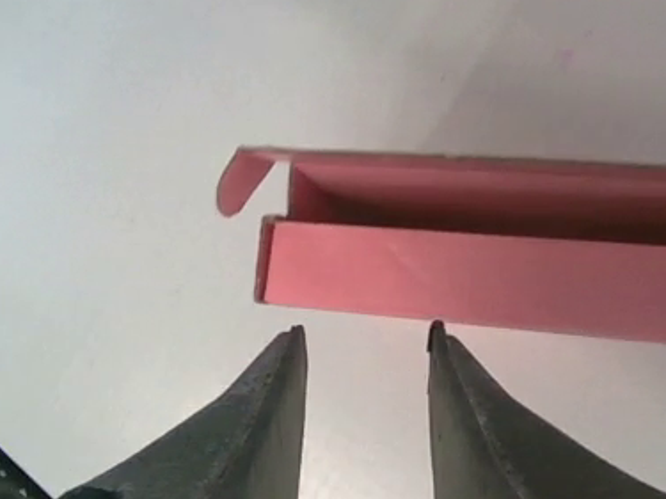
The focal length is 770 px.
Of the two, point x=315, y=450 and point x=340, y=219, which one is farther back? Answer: Point x=315, y=450
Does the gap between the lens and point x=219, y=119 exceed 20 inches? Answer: No
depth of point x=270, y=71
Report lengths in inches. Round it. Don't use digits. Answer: Thirteen inches
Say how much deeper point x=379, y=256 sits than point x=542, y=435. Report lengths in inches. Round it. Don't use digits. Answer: Four inches
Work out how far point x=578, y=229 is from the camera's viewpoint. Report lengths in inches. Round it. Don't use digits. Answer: Eight inches
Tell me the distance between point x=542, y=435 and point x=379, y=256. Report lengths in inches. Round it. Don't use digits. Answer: Five inches
